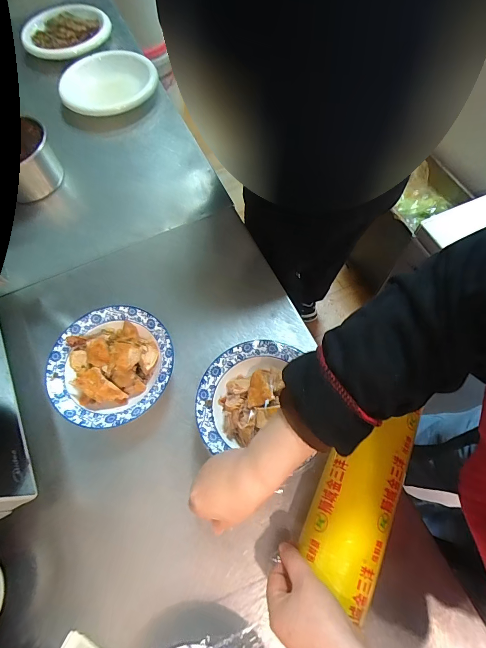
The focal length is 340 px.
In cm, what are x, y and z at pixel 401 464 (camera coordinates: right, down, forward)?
(17.5, 15.6, 37.3)

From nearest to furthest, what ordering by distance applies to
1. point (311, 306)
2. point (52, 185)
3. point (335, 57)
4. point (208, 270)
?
point (335, 57) → point (208, 270) → point (52, 185) → point (311, 306)

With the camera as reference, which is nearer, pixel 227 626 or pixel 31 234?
pixel 227 626

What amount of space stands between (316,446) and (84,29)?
1.04 meters

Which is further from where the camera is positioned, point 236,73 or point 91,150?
point 91,150

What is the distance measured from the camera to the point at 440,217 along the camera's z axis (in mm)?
720

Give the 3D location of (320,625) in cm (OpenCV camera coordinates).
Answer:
(6.5, 25.1, 28.0)

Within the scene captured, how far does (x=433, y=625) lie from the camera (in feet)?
1.23

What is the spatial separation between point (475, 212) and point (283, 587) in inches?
30.32

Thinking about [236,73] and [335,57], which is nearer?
[335,57]

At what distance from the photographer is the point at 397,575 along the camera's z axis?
39.5cm

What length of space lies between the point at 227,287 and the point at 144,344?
0.566ft

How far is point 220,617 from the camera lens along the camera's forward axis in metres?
0.38

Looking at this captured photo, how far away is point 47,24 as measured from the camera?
31.52 inches

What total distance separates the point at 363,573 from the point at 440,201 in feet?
3.53

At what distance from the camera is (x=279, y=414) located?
0.32m

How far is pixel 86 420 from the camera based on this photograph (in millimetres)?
437

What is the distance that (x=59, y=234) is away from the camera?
64.9 cm

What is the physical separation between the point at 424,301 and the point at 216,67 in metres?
0.41

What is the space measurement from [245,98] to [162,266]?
28.3 cm

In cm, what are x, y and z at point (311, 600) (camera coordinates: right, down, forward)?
(6.0, 24.4, 29.6)

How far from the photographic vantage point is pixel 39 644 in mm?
383

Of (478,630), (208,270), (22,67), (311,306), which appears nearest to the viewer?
(478,630)
